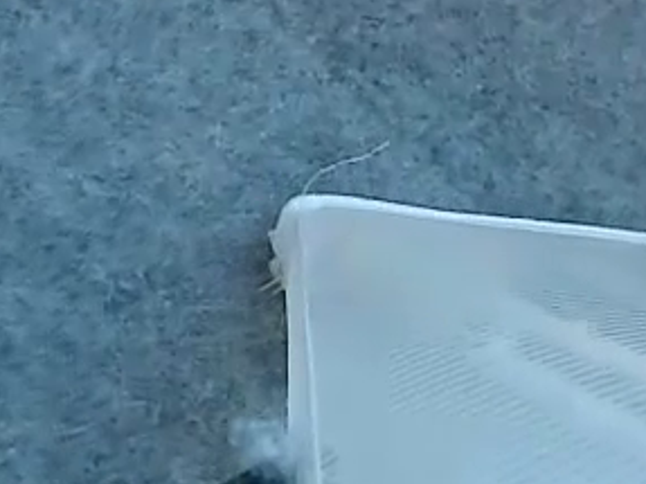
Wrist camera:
Operator: Estimate how far from the lens point 262,3 is. Measure in mm. A rough figure will do.
Robot: 334 millimeters
Operator: Estimate how far from the lens point 451,93 is. Measure in mm. A rough figure will do.
Robot: 327 millimeters
Operator: Estimate how far from the lens point 451,61 is. Measure in mm. A rough figure will do.
Robot: 331 millimeters
Operator: Estimate how far from the lens point 237,131 is. Measure in mm. A rough figure will do.
Robot: 319 millimeters
Operator: Estimate how far from the lens point 590,5 is. Measure in mm. A rough figure will do.
Robot: 341 millimeters
